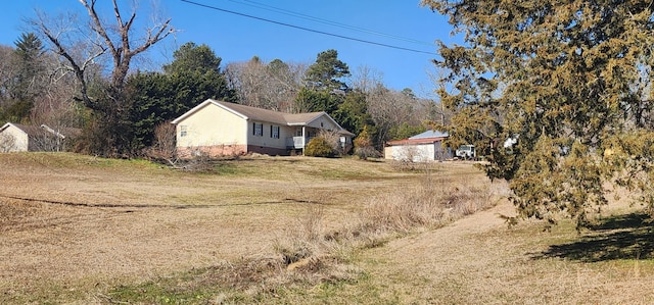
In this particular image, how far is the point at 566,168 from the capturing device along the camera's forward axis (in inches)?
295

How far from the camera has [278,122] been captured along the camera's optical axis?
4841 centimetres

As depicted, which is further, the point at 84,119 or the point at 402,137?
the point at 402,137

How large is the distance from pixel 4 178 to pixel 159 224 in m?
9.60

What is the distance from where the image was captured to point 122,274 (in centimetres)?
957

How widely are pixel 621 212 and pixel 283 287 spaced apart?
11.7 m

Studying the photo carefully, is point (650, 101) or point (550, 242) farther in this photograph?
point (550, 242)

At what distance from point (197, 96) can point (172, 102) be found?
4.52 metres

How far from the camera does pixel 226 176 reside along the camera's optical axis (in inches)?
1196

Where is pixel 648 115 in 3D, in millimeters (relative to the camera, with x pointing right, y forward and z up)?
(4396, 7668, 503)

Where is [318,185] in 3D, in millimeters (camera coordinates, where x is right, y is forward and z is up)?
(-436, 28125, -1641)

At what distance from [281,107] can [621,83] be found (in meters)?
64.1

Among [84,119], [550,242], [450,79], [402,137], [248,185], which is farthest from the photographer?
[402,137]

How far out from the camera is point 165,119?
49844 millimetres

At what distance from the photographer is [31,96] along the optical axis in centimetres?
5328

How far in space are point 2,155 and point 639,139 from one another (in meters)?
29.5

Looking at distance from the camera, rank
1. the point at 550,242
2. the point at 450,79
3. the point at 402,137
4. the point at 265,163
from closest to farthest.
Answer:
the point at 450,79 → the point at 550,242 → the point at 265,163 → the point at 402,137

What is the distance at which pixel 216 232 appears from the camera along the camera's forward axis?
14.9 meters

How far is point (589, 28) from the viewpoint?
7.96m

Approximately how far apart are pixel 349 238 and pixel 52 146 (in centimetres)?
3506

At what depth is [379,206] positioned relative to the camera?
1598 cm

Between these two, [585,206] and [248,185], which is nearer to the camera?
[585,206]

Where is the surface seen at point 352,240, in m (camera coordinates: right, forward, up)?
(0.60, 13.39, -2.10)
